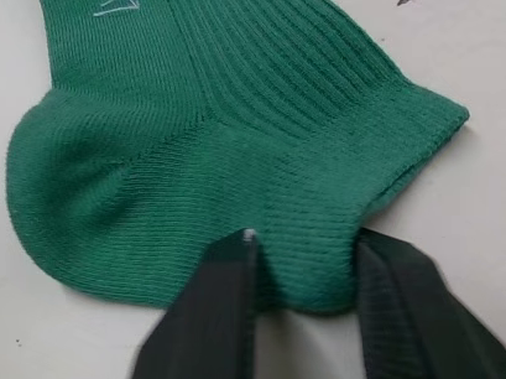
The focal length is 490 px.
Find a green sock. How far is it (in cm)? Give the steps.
Location: (218, 103)
Endpoints: (46, 96), (466, 113)
Apparent size = √((466 − 46)² + (113 − 96)²) = 420 px
Physical size ≈ 10.6 cm
Depth = focal length × physical size ÷ apparent size = 490 × 10.6 ÷ 420 = 12.4 cm
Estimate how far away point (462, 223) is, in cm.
10.6
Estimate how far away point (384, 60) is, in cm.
11.7
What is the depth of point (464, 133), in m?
0.116
